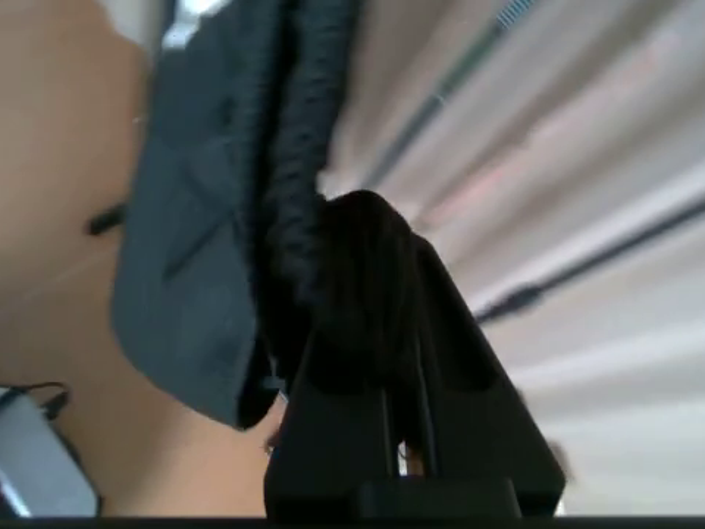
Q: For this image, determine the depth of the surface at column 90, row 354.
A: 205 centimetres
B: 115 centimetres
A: B
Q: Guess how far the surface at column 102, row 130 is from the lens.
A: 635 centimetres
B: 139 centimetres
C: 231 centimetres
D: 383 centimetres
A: B
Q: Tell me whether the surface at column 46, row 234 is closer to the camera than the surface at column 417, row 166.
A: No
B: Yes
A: A
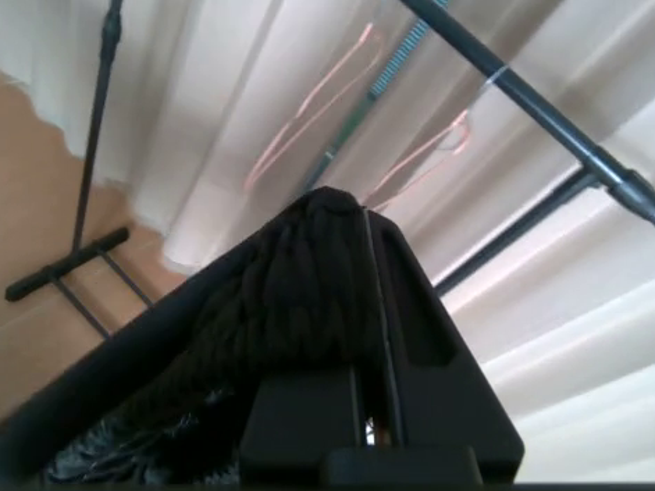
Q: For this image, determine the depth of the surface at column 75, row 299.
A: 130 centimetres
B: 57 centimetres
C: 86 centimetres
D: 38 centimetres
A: A
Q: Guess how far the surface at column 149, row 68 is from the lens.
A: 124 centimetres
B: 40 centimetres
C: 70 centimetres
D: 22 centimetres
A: A
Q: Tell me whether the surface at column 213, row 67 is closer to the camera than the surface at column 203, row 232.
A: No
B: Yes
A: B
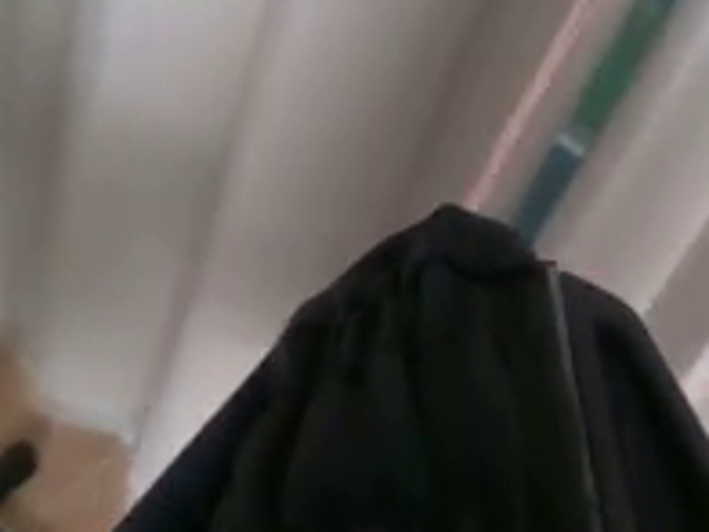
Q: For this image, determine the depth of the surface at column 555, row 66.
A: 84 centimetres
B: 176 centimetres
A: A
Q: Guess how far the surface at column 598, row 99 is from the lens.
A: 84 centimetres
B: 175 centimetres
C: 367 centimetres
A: A
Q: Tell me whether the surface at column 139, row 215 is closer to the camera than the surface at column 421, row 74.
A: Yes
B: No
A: B
